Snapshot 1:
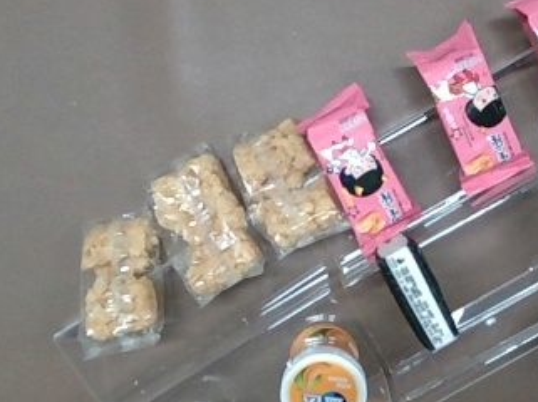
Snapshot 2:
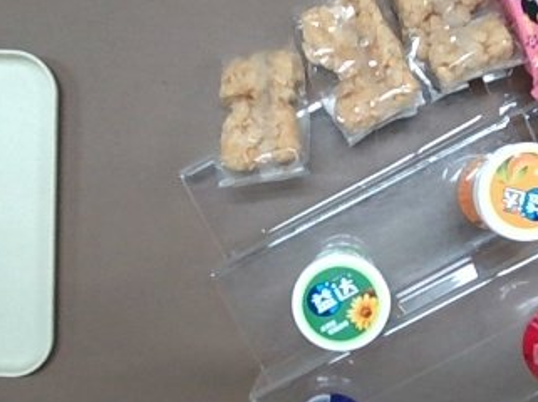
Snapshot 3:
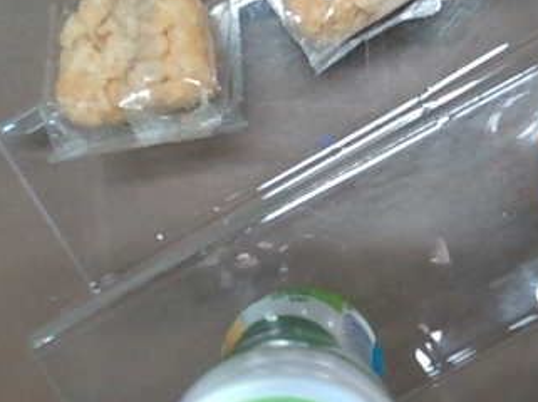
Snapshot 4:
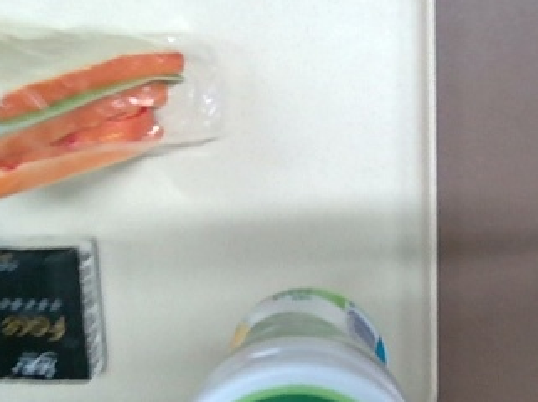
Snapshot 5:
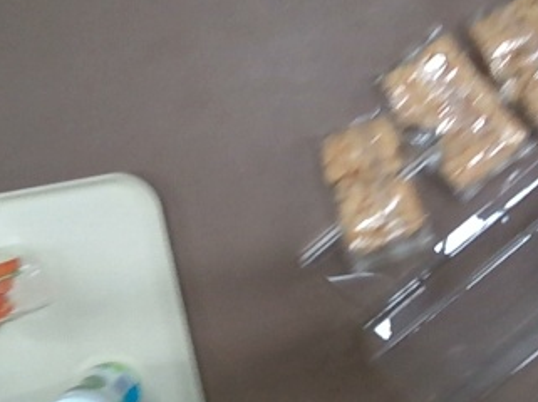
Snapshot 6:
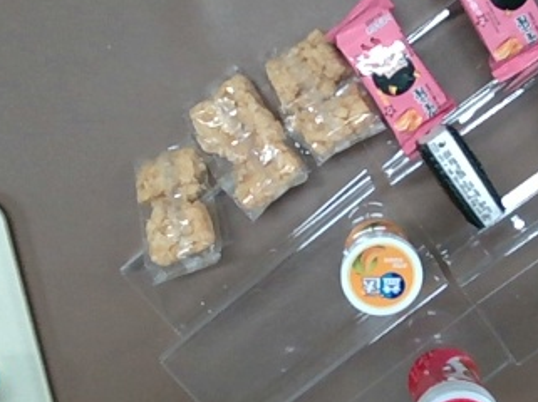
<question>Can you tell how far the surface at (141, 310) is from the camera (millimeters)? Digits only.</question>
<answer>634</answer>
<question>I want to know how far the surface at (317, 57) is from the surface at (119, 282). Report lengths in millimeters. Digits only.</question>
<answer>282</answer>
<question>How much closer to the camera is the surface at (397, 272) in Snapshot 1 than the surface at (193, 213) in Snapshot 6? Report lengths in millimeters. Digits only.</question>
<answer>140</answer>
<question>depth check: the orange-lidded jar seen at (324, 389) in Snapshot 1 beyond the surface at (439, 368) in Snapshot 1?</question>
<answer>no</answer>
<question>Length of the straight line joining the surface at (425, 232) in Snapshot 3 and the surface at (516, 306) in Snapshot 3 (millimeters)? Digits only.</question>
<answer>56</answer>
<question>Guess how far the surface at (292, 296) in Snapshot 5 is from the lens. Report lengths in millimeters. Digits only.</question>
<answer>540</answer>
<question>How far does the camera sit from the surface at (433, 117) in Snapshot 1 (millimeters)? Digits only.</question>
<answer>550</answer>
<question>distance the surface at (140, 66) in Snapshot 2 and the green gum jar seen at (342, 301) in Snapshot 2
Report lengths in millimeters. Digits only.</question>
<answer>294</answer>
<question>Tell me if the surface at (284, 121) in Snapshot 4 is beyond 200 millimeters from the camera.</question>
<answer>yes</answer>
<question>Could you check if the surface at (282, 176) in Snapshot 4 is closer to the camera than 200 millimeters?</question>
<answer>no</answer>
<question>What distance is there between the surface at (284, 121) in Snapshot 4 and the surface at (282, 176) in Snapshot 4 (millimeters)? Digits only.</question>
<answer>28</answer>
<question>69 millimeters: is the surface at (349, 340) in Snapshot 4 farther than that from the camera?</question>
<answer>yes</answer>
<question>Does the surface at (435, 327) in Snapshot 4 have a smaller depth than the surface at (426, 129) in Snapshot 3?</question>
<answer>no</answer>
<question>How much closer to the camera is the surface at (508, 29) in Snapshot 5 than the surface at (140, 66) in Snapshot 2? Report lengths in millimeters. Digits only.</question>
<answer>73</answer>
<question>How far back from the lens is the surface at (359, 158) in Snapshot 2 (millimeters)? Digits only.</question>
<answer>523</answer>
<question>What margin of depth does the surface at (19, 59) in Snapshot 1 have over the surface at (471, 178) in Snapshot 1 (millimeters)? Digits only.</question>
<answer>99</answer>
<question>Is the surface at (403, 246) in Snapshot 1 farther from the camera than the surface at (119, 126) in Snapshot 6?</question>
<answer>no</answer>
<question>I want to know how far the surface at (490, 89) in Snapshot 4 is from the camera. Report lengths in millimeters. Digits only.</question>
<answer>319</answer>
